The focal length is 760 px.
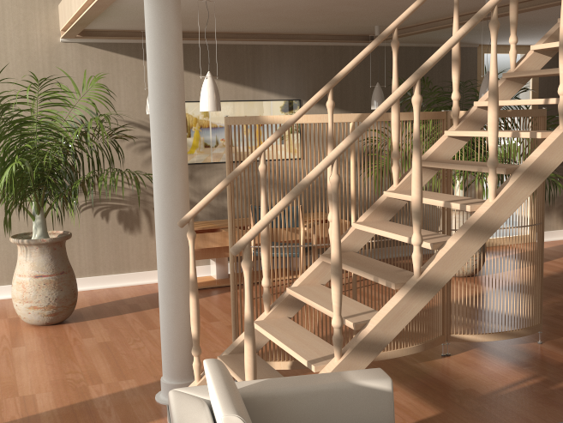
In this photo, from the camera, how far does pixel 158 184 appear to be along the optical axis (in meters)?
4.29

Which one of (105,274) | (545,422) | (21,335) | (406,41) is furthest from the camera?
(406,41)

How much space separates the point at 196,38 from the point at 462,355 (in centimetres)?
417

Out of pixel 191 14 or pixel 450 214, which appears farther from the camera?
pixel 191 14

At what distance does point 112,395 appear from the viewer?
4569mm

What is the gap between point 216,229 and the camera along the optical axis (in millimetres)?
7459

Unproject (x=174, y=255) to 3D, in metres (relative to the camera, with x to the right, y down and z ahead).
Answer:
(-0.61, 0.25, 4.32)

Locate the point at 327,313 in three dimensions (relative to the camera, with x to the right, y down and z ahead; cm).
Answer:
(23, 51, 379)

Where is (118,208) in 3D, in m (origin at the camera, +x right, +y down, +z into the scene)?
(-1.60, -0.03, 7.52)

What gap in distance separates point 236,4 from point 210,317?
8.22 feet

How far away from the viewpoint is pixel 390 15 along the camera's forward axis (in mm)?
6637

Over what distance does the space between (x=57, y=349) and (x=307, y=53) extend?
13.6 feet

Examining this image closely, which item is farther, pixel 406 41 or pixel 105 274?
pixel 406 41

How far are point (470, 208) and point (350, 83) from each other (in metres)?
4.81

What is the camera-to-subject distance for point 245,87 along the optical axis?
7.86m

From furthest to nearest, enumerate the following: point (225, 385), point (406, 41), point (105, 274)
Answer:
1. point (406, 41)
2. point (105, 274)
3. point (225, 385)

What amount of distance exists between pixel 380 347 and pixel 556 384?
163 cm

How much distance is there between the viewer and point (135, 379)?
484 centimetres

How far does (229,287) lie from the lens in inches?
292

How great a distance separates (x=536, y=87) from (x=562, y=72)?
19.0 ft

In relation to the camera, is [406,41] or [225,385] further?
[406,41]

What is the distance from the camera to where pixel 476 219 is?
362 centimetres

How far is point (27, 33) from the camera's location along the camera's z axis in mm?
7046
